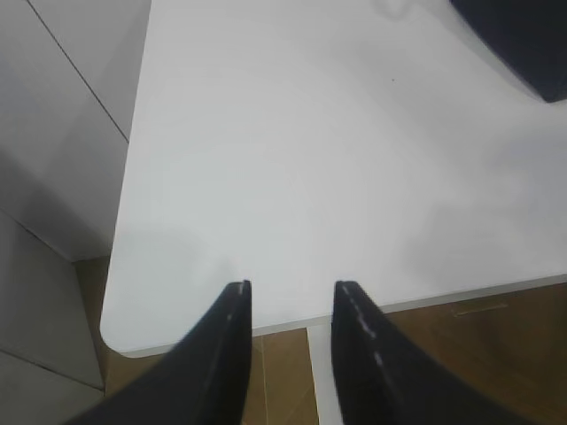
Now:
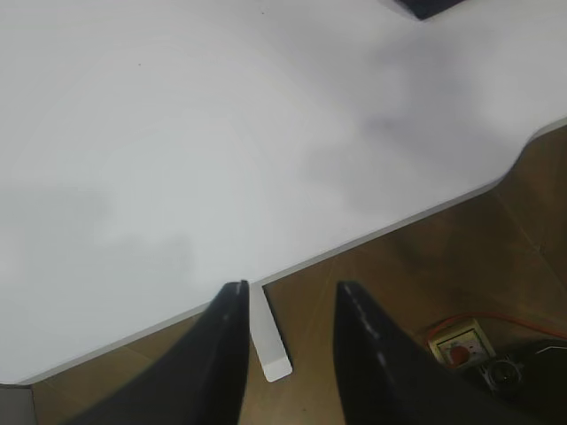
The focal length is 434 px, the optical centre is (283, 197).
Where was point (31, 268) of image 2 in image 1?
[150, 253]
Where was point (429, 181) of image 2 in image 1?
[536, 249]
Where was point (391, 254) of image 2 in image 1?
[479, 345]
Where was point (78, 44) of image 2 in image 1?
[227, 80]
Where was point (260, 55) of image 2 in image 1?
[382, 108]
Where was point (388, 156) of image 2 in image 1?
[495, 217]
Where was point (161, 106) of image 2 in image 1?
[285, 139]
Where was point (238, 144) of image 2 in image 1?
[347, 182]
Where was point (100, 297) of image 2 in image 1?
[199, 289]
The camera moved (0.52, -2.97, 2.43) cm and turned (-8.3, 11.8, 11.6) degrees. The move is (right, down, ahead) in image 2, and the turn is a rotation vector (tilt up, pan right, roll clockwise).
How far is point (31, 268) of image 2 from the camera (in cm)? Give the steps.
Match in image 1: (150, 253)
Lens distortion: small
With the camera's turn undone = (150, 253) rotated by (8.3, -11.8, -11.6) degrees = (56, 229)
Parallax in y = 229 - 268 = -39 px
Pixels from centre = 229 - 197 = 32 px
Depth = (focal length · move down - pixels from centre · move ahead) / parallax = (434 · (-2.97) - 32 · 2.43) / (-39) = (-1288.98 - 77.76) / (-39) = -1366.74 / (-39) = 35.0 cm
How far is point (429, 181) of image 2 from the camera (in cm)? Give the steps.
Match in image 1: (536, 249)
Lens distortion: small
With the camera's turn undone = (536, 249) rotated by (8.3, -11.8, -11.6) degrees = (427, 146)
Parallax in y = 146 - 181 = -35 px
Pixels from centre = 146 - 197 = -51 px
Depth = (focal length · move down - pixels from centre · move ahead) / parallax = (434 · (-2.97) - (-51) · 2.43) / (-35) = (-1288.98 - (-123.93)) / (-35) = -1165.05 / (-35) = 33.3 cm
